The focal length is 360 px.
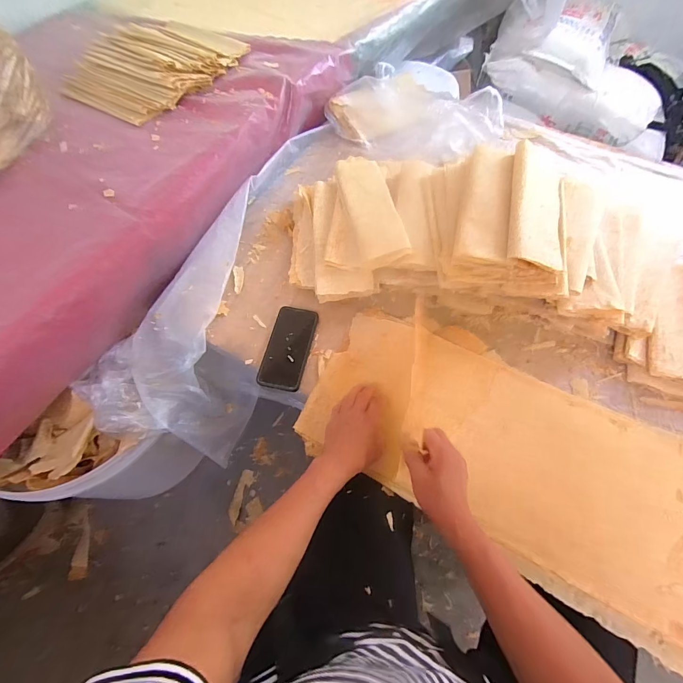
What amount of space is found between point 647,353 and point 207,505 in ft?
3.577

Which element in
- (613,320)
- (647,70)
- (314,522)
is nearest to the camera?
(314,522)

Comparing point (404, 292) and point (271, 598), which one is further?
point (404, 292)

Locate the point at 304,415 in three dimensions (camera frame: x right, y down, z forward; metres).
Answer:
(-0.064, 0.127, 0.624)

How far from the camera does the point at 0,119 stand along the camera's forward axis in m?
0.669

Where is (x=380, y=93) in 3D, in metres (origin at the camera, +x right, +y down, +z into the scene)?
(0.100, -0.640, 0.937)

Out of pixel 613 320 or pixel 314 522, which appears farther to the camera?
pixel 613 320

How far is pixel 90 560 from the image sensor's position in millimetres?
950

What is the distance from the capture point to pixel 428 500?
0.440 m

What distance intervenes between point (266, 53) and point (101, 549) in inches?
52.79

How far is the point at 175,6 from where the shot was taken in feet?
3.331

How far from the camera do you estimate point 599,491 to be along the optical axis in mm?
568

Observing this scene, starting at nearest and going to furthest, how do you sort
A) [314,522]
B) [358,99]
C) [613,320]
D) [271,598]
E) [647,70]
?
[271,598] → [314,522] → [613,320] → [358,99] → [647,70]

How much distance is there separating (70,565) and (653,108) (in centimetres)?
258.2

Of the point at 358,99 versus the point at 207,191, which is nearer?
the point at 207,191

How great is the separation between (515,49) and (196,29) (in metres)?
1.341

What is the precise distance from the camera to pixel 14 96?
68.9cm

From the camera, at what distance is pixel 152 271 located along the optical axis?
2.328ft

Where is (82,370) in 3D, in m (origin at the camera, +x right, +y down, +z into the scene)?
(-0.510, 0.057, 0.713)

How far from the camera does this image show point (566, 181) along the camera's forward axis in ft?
2.331

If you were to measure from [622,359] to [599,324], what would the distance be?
7.7cm

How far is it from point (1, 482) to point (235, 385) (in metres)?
0.452

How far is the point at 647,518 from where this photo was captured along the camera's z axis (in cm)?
55.2
